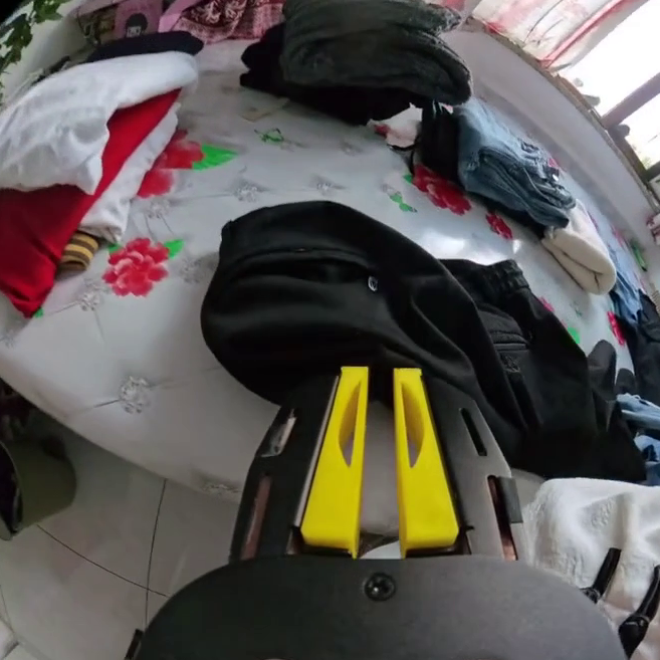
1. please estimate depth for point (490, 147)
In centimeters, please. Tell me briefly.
The range from the camera to point (490, 147) is 46.8 cm.
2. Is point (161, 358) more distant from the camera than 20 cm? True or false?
True.
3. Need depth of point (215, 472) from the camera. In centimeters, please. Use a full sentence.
In this image, the depth of point (215, 472) is roughly 25.6 cm.
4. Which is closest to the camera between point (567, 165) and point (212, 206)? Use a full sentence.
Of the two, point (567, 165) and point (212, 206), the one nearest the camera is point (212, 206).
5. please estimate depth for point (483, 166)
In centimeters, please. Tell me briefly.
By my estimate, point (483, 166) is 51.7 cm from the camera.
